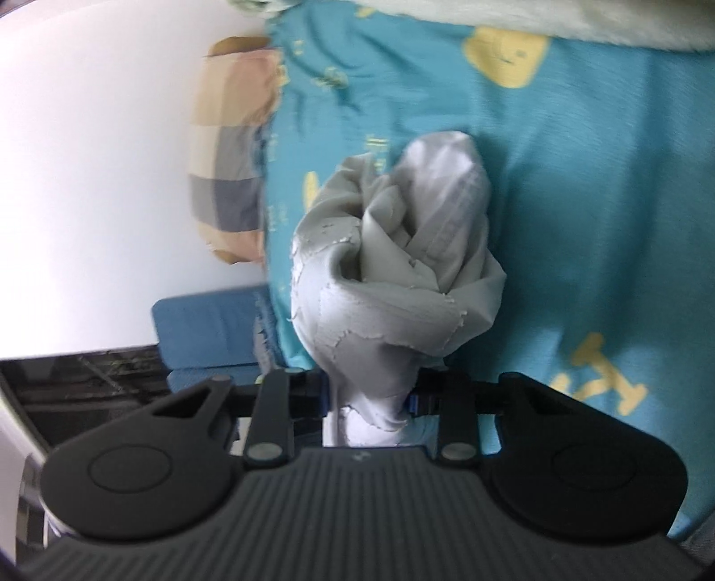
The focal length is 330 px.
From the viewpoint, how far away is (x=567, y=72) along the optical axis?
113 millimetres

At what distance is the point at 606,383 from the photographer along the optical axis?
11.5 centimetres

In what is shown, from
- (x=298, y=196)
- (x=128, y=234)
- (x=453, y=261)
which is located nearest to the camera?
(x=453, y=261)

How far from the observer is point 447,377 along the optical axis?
0.315 feet

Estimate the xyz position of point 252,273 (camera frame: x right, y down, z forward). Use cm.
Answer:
(-48.7, -2.7, 140.0)

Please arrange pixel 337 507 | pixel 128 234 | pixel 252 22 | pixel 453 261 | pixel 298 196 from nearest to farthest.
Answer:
pixel 337 507
pixel 453 261
pixel 298 196
pixel 252 22
pixel 128 234

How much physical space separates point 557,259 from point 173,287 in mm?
1454

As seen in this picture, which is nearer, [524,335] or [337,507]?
[337,507]

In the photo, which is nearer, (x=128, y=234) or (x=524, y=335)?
(x=524, y=335)

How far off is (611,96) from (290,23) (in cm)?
69.1

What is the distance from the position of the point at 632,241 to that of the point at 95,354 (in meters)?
1.909

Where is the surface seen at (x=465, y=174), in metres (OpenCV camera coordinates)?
(0.041, -0.043, 0.127)

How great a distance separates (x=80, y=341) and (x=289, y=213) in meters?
1.362

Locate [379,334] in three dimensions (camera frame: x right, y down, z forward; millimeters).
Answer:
(4, 15, 92)

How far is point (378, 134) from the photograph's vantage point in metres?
0.300

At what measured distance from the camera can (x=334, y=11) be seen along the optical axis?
0.351 m

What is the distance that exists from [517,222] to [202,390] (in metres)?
0.159

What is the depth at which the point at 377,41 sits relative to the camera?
0.279 metres

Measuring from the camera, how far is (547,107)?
12.9 cm

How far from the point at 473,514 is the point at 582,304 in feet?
0.401

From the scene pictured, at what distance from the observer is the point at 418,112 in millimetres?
235

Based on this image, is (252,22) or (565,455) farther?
(252,22)

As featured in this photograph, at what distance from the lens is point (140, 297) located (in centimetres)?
121.6
